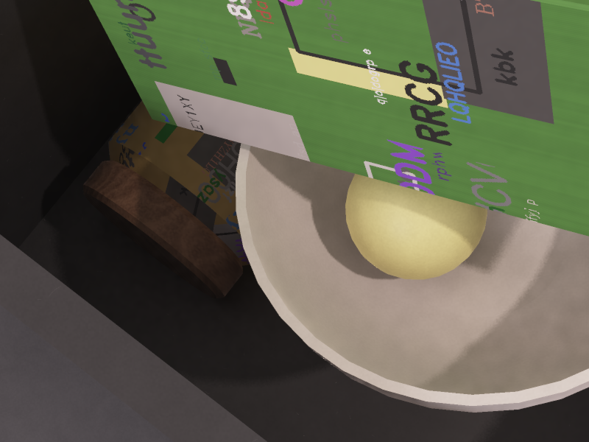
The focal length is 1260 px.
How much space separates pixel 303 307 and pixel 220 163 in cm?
7.7

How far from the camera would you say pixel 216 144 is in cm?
42.5

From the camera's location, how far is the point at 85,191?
1.458 ft

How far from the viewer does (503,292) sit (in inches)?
15.29

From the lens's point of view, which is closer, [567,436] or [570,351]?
[570,351]

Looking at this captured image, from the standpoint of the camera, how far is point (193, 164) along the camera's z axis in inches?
16.67

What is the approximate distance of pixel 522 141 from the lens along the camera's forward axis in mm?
297

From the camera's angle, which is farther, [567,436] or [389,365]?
[567,436]

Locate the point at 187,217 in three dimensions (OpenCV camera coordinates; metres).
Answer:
(-0.036, -0.001, 0.424)

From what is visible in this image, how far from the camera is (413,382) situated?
0.359 meters

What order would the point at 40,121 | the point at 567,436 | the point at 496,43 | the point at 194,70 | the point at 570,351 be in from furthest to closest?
1. the point at 567,436
2. the point at 40,121
3. the point at 570,351
4. the point at 194,70
5. the point at 496,43

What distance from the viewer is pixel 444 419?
46.8cm

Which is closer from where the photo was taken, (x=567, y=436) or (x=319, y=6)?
(x=319, y=6)

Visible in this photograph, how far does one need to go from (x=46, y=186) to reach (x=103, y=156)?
0.031 meters

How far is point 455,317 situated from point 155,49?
0.410 ft

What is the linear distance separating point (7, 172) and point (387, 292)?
5.61 inches

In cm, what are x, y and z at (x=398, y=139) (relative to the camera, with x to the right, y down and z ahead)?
(2.7, -2.1, 32.2)

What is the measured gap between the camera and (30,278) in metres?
0.317

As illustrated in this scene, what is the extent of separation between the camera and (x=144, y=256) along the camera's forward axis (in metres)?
0.489

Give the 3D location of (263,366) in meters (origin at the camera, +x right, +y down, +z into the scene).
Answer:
(-0.012, 0.055, 0.476)

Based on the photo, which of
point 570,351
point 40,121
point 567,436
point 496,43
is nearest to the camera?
point 496,43

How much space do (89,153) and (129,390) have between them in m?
0.201

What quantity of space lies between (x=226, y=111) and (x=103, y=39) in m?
0.104
